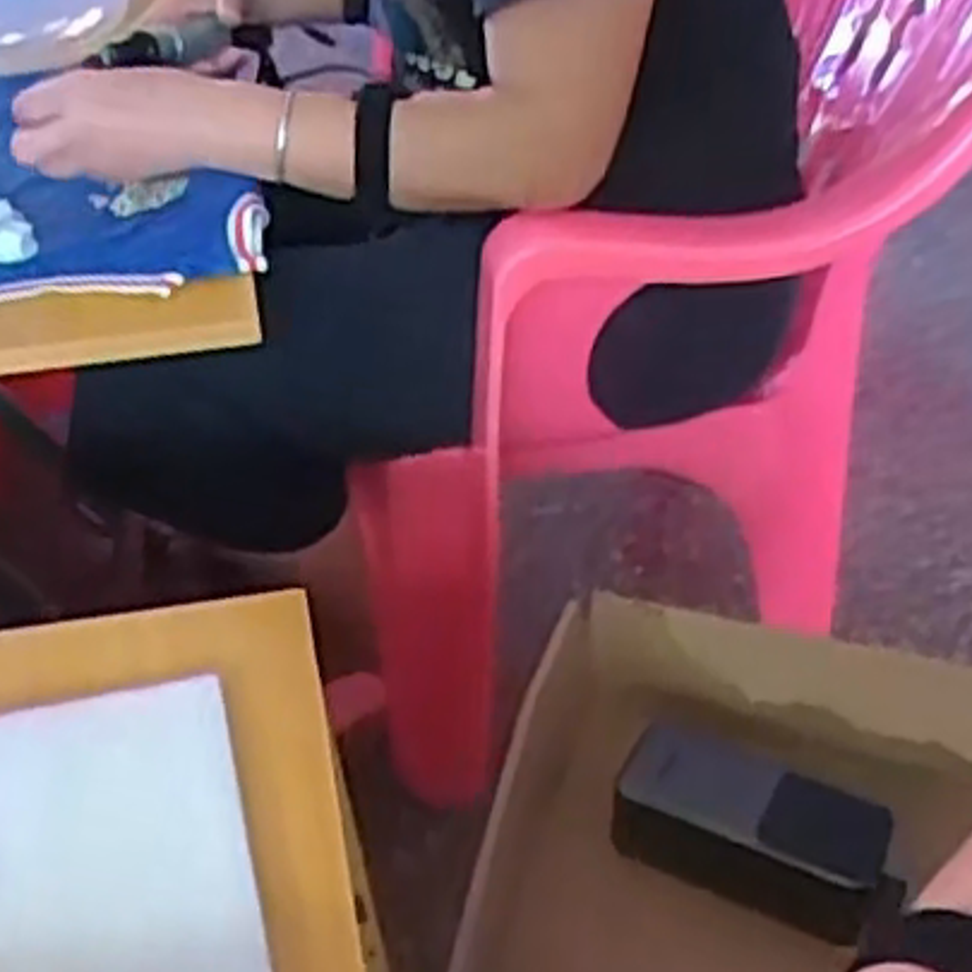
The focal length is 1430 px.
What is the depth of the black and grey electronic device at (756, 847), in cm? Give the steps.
Opposite edges: (617, 774), (903, 896)
Real span ≈ 16.9 cm
Span in pixels = √((903 - 617)² + (896 - 774)²) = 311 px
Depth = focal length · real span / span in pixels = 1430 · 16.9 / 311 = 77.7 cm
